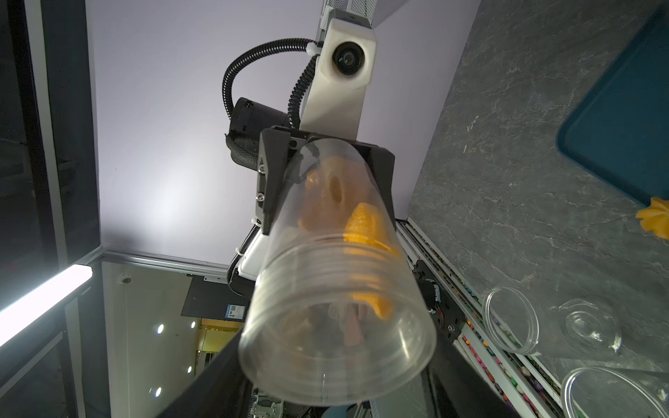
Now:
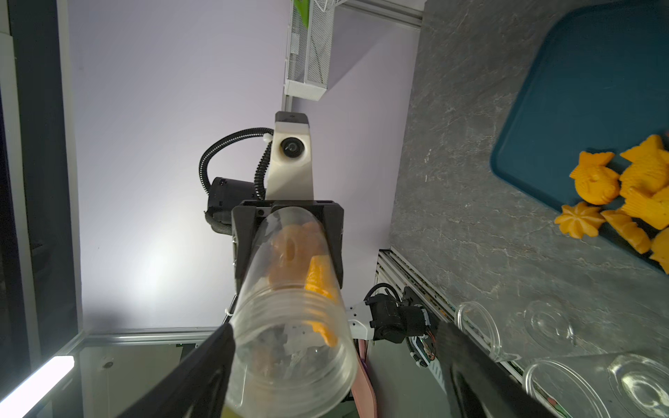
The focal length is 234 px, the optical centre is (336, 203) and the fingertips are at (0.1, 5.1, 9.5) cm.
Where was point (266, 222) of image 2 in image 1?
[300, 154]
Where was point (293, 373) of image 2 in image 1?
[336, 341]
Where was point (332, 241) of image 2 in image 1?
[382, 189]
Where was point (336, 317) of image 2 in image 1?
[403, 279]
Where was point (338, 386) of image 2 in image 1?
[401, 367]
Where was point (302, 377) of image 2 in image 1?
[348, 347]
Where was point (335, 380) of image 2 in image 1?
[396, 358]
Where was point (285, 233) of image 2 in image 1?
[327, 168]
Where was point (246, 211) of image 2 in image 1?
[279, 136]
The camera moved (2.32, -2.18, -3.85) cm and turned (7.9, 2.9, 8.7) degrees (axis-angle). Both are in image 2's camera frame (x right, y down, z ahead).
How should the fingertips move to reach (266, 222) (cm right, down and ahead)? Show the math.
Match in image 1: (300, 154)
Lens distortion: small, but non-square pixels can throw off triangulation
Estimated depth ~ 20.1 cm
Right of the camera = (x - centre x) * depth / focal length = (266 - 336) * 20.1 / 234 = -6.0 cm
Down from the camera = (y - centre y) * depth / focal length = (222 - 203) * 20.1 / 234 = 1.6 cm
From the fingertips = (right, down, depth) - fingertips = (-6.0, 1.6, 20.1) - (0.1, 5.1, 9.5) = (-6.1, -3.5, 10.6) cm
Between the fingers? no
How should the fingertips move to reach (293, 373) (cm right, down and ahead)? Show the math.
Match in image 1: (336, 341)
Lens distortion: small
Without the rotation = (336, 341) rotated by (-7.9, -2.9, -8.7) degrees = (349, 387)
Shift in x = 349 - 293 = 56 px
Pixels from centre = 349 - 336 = 13 px
Depth = (focal length * move right - pixels from centre * move ahead) / shift = (234 * 2.32 - 13 * (-3.85)) / 56 = (542.88 - (-50.05)) / 56 = 592.93 / 56 = 10.6 cm
Right of the camera ~ -1.9 cm
Down from the camera ~ 7.2 cm
From the fingertips = (right, down, depth) - fingertips = (-1.9, 7.2, 10.6) - (0.1, 5.1, 9.5) = (-2.0, 2.1, 1.1) cm
Between the fingers? no
